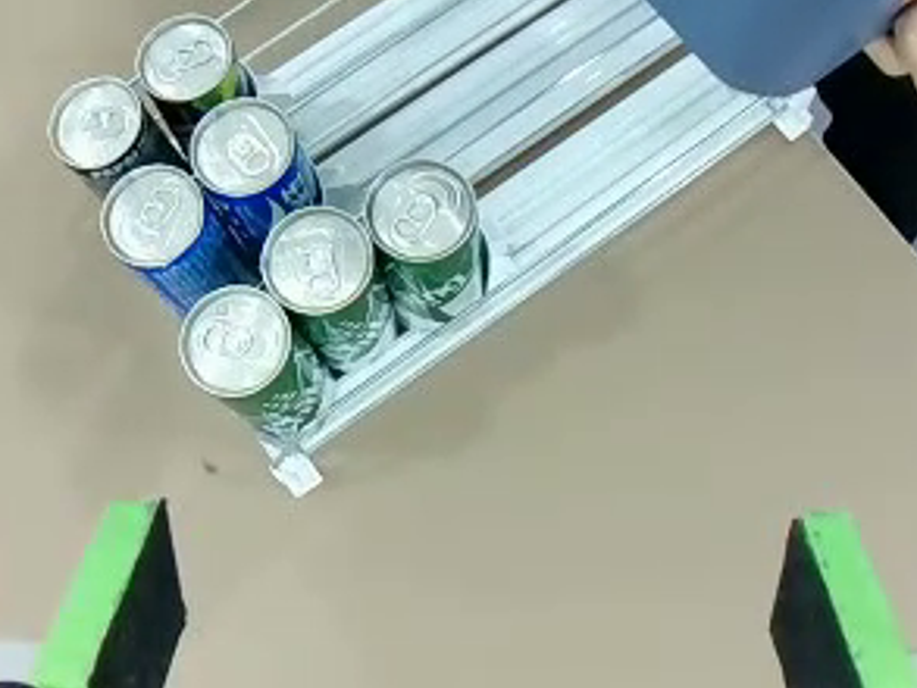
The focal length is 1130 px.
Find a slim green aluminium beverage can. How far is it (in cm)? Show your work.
Pixel: (420, 211)
Edge pixels: (385, 256), (478, 226)
Apparent size = √((478 - 385)² + (256 - 226)²) = 98 px
Actual size ≈ 4.4 cm
Depth = focal length × actual size / apparent size = 1130 × 4.4 / 98 = 50.7 cm
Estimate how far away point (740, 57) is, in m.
0.434
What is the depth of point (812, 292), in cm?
63.7
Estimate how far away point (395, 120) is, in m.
0.683
